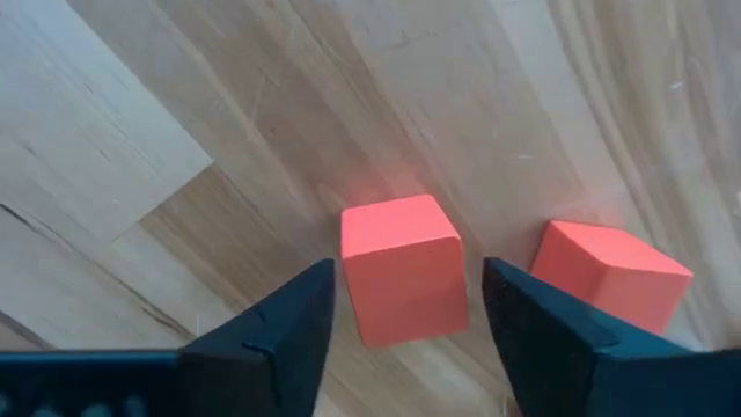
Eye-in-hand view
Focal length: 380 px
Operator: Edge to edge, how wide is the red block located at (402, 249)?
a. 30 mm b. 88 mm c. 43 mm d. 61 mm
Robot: a.
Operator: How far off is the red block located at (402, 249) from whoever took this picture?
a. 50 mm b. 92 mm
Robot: b.
